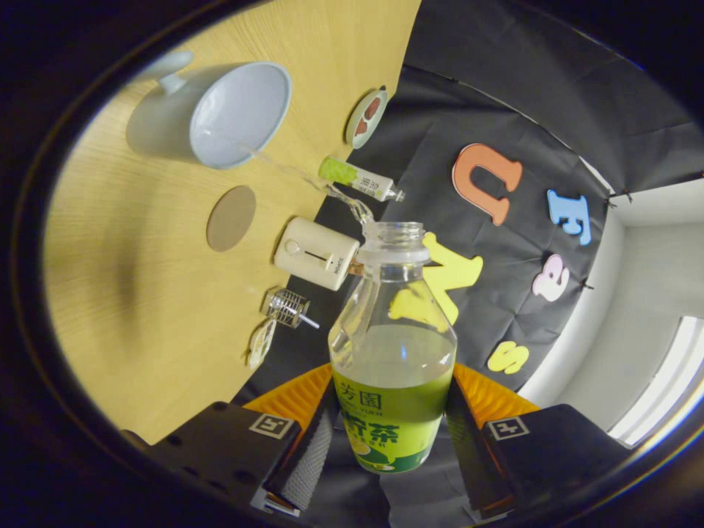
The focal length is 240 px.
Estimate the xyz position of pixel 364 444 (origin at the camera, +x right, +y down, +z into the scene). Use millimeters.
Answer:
(0, 120, 98)

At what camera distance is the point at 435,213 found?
30.45 inches

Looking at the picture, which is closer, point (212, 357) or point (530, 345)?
point (212, 357)

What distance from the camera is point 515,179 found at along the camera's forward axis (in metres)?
0.729

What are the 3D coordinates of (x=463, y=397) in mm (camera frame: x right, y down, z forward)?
(48, 71, 83)

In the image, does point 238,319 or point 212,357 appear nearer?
point 212,357

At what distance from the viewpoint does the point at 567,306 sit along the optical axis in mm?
876

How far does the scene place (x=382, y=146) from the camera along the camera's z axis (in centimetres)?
71.1

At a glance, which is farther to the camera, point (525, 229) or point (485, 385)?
point (525, 229)

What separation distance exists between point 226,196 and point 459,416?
0.364 meters

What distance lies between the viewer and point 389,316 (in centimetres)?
9.5

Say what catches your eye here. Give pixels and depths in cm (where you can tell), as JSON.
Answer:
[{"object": "coaster", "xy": [231, 217], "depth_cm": 33.5}, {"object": "cup", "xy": [239, 114]}, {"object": "tabletop", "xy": [139, 293]}, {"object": "bottle", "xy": [393, 344], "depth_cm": 9.0}]

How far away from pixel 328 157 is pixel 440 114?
1.697ft

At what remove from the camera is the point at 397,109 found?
2.193 feet

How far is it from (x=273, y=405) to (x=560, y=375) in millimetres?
1893

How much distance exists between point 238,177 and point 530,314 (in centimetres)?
126.7

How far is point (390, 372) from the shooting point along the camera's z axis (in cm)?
8.6

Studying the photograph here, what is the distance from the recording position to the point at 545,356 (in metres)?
0.948
